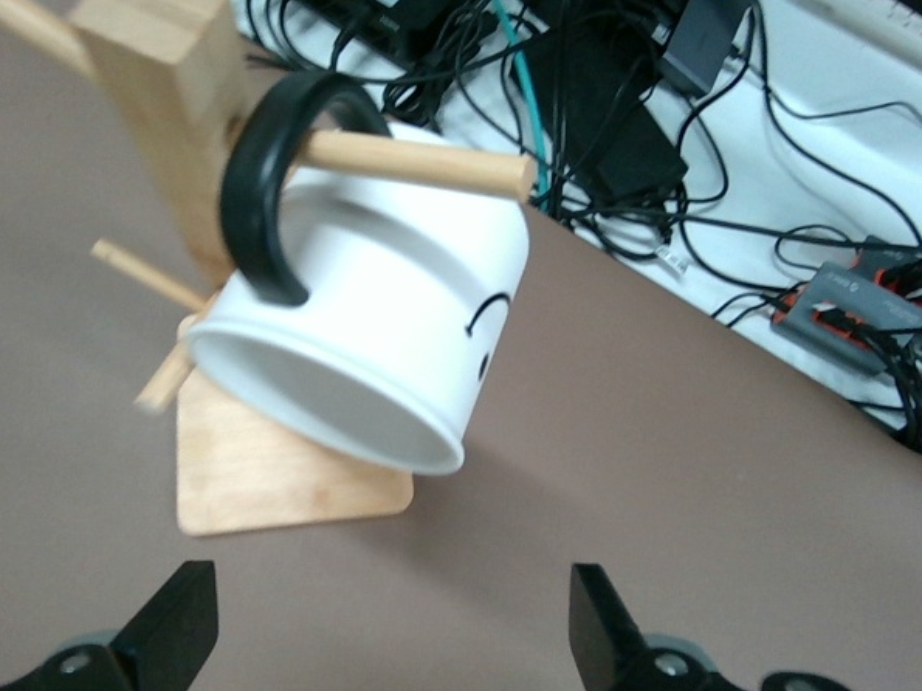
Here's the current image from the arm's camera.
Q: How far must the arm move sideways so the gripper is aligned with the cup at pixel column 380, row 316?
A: For the cup at pixel column 380, row 316: 0.3 centimeters to the left.
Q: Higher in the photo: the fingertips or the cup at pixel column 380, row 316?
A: In the photo, the cup at pixel column 380, row 316 appears higher than the fingertips.
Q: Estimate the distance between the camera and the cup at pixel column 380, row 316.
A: Approximately 16.2 centimeters.
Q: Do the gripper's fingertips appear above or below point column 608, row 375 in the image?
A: The gripper's fingertips appear below point column 608, row 375 in the image.
